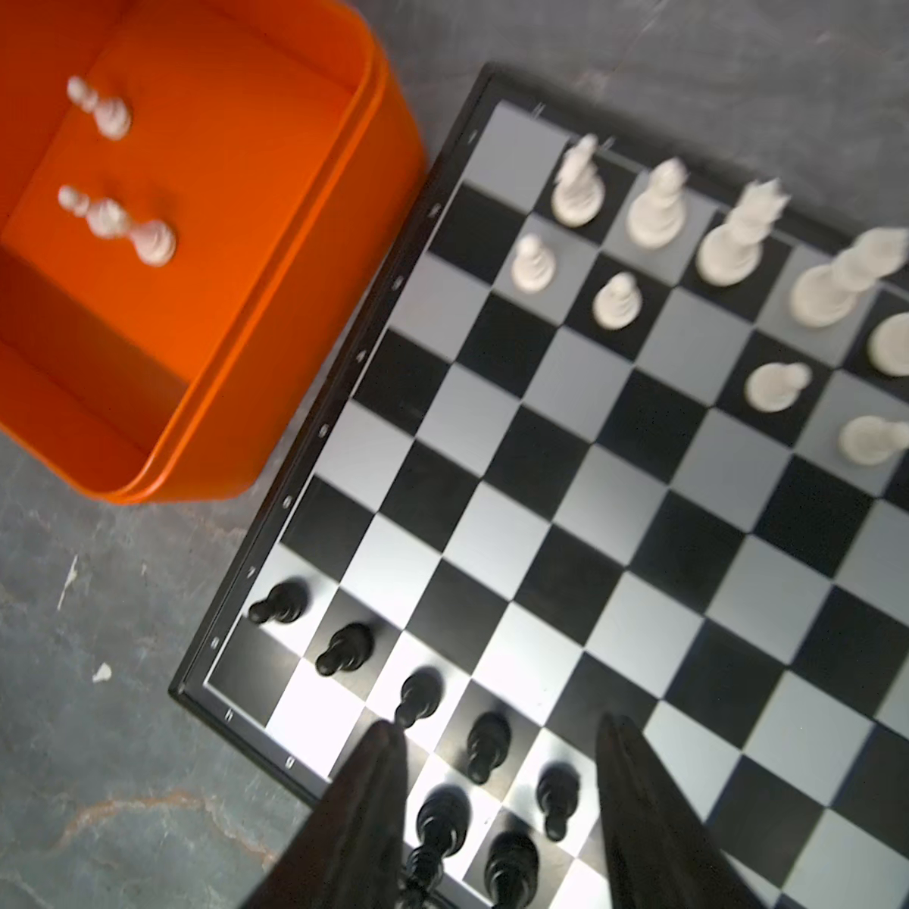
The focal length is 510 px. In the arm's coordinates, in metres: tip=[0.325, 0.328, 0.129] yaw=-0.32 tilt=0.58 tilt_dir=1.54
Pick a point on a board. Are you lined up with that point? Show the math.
Board: at (576, 552)
Going straight down, the gripper lands at: (542, 617)
Offset right in the picture ≈ 0.013 m
Offset up in the picture ≈ 0.022 m
Picture right, in the arm's axes = (cos(yaw), sin(yaw)) = (cos(-0.32), sin(-0.32)) = (0.949, -0.315)
Picture up, in the arm's axes = (-sin(yaw), cos(yaw)) = (0.315, 0.949)
Move = offset right * picture right + offset up * picture up = 0.013 * (0.949, -0.315) + 0.022 * (0.315, 0.949) = (0.019, 0.017) m
New position = tip + move = (0.325, 0.328) + (0.019, 0.017) = (0.344, 0.345) m
Distance to move = sqrt(0.019^2 + 0.017^2) = 0.025 m
Lined up (within 0.02 m)? 0.025 >= 0.02, so no
